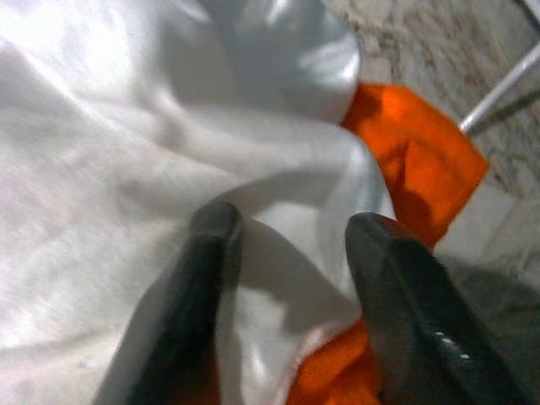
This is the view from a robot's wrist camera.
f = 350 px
The distance of the white cloth @ (126, 126) from the surface at (128, 109) is about 0.4 cm.
The surface at (289, 158) and the surface at (45, 47) sit about 7.3 cm from each other.
From the lens, the surface at (128, 109) is about 8.8 cm away.
Of the white cloth @ (126, 126) and the surface at (216, 285), the camera is farther from the white cloth @ (126, 126).
Measured from the camera, the surface at (438, 140) is 16.5 cm away.
The actual distance between the surface at (438, 140) and the surface at (405, 272) is close to 12.1 cm.
The surface at (45, 47) is at a depth of 9.0 cm.
Checking the surface at (405, 272) against the surface at (531, 152), the one with less depth is the surface at (405, 272).
